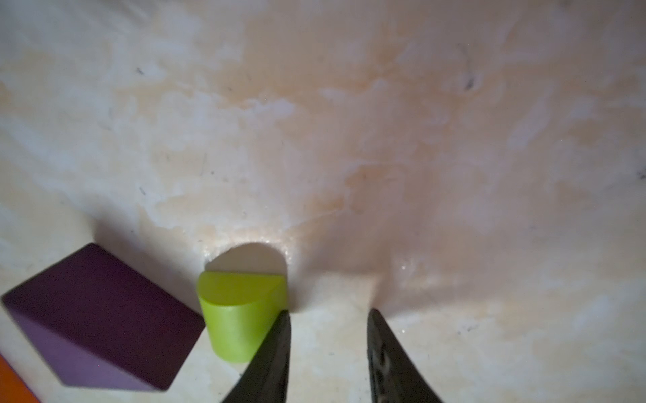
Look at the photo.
Prompt: From the end effector's own viewpoint, up or down to point at the lime-green stub at (241, 314)? Tell me briefly.
Response: Looks like up.

Prompt: to point at the purple triangle at (97, 314) how must the gripper move in left right and up down
Tell me briefly.
Response: The move is 8.3 centimetres to the left and 1.6 centimetres up.

Prompt: side-to-side offset of the lime-green stub at (241, 314) from fingertips
Tell me briefly.
Response: Something like 3.0 centimetres to the left.

Prompt: Distance of the lime-green stub at (241, 314) from the lens? Tell me briefly.
Response: Maybe 8.2 centimetres.

